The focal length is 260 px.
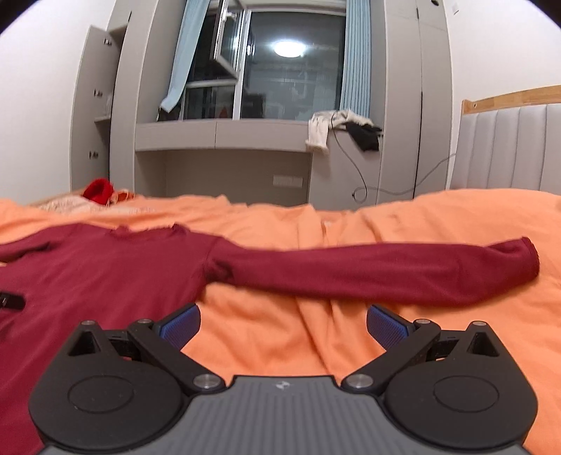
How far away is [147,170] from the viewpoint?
6.305 ft

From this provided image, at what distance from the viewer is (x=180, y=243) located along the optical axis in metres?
0.373

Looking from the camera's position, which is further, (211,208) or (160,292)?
(211,208)

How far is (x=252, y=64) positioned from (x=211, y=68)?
16.49 inches

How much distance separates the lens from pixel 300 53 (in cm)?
212.3

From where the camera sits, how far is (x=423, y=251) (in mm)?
254

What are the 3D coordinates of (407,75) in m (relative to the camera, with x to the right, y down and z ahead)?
(0.878, -1.195, 1.409)

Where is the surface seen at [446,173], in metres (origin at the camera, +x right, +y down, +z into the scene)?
(1.180, -0.516, 1.580)

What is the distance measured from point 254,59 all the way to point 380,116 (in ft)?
4.852

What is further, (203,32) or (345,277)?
(203,32)

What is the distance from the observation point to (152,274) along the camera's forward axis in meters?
0.289

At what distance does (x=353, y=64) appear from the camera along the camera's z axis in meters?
1.802

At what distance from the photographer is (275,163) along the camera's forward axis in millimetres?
2197

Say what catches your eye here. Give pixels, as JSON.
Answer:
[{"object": "padded headboard", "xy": [512, 147]}]

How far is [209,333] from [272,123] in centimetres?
163.7

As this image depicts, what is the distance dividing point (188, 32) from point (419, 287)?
271.0 cm

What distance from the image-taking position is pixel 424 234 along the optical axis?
31.0 cm
